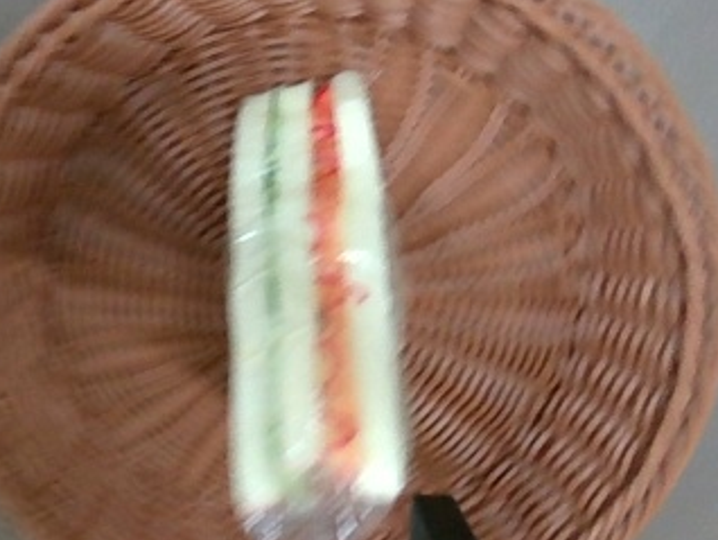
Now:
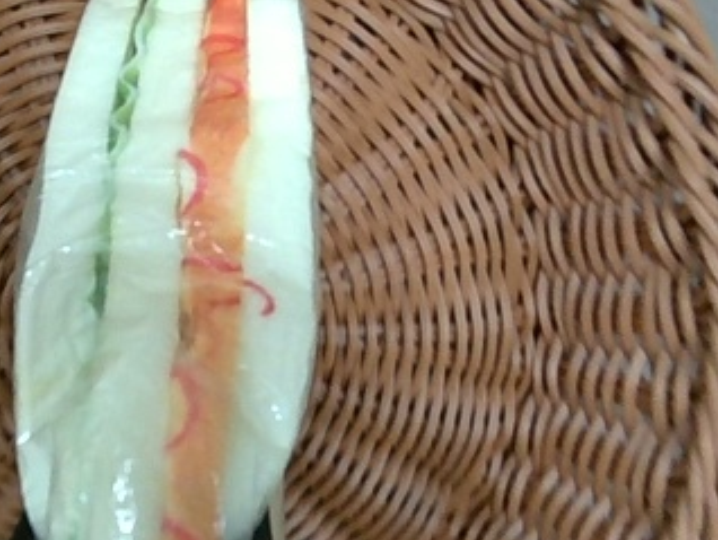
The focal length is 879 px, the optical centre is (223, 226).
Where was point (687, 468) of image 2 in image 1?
[681, 355]
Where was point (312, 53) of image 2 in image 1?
[405, 103]
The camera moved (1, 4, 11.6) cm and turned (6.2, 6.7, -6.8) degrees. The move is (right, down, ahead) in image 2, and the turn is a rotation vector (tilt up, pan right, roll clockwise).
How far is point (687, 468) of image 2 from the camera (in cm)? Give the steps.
Match in image 1: (681, 355)
Lens distortion: small
With the camera's turn undone = (681, 355) rotated by (-6.2, -6.7, 6.8) degrees = (544, 491)
Disparity in x = 544 - 687 = -143 px
Pixels from centre = 544 - 223 = 321 px
Depth = (focal length * move right - pixels from centre * move ahead) / disparity = (879 * 1 - 321 * 11.6) / (-143) = (879 - 3723.6) / (-143) = -2844.6 / (-143) = 19.9 cm
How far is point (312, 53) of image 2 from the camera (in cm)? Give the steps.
Match in image 1: (405, 103)
Lens distortion: small
With the camera's turn undone = (405, 103) rotated by (-6.2, -6.7, 6.8) degrees = (306, 216)
Disparity in y = 216 - 53 = 163 px
Pixels from centre = 216 - 226 = -10 px
Depth = (focal length * move down - pixels from centre * move ahead) / disparity = (879 * 4 - (-10) * 11.6) / 163 = (3516 - (-116)) / 163 = 3632 / 163 = 22.3 cm
